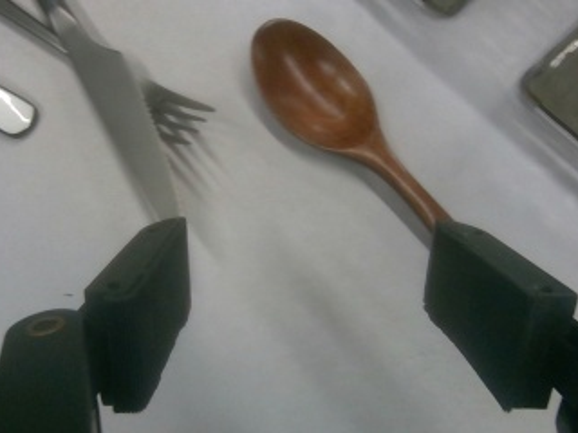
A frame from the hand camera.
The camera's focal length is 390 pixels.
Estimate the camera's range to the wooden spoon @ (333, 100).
That's 16.2 cm.
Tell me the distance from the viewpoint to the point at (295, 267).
The camera is 16.3 cm from the point at (295, 267).
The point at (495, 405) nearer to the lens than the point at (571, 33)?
Yes.
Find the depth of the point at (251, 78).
Roughly 18.0 cm.
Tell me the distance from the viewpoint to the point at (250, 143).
About 17.3 cm from the camera.
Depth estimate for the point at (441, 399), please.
I'd say 15.6 cm.
